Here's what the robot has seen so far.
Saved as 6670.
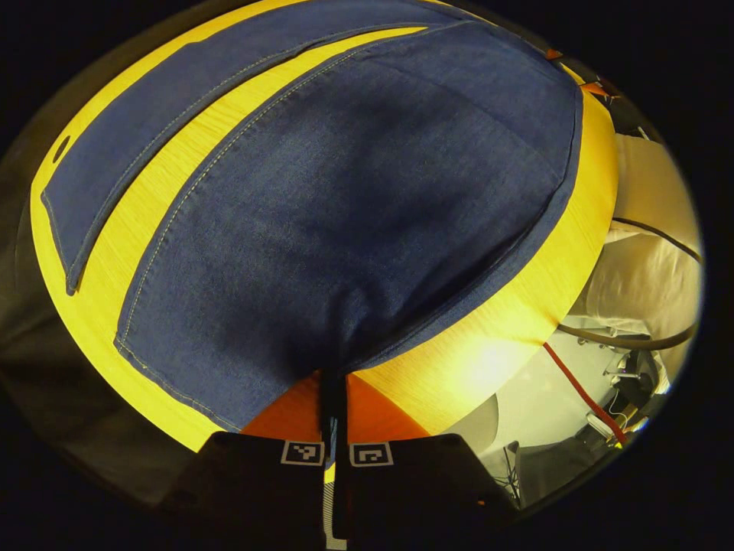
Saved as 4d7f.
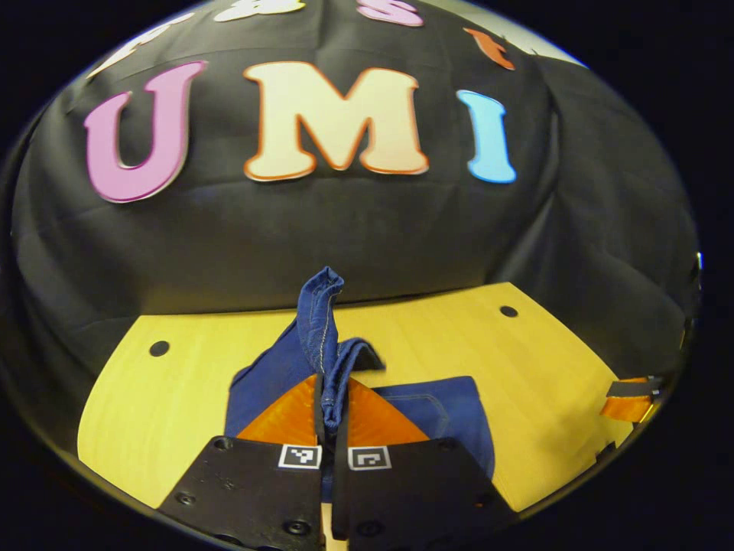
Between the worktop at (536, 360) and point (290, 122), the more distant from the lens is the worktop at (536, 360).
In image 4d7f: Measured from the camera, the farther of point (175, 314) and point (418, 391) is point (175, 314).
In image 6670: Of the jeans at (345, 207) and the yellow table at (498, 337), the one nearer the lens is the jeans.
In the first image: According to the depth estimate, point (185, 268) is 0.123 meters from the camera.
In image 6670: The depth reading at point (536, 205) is 0.132 meters.
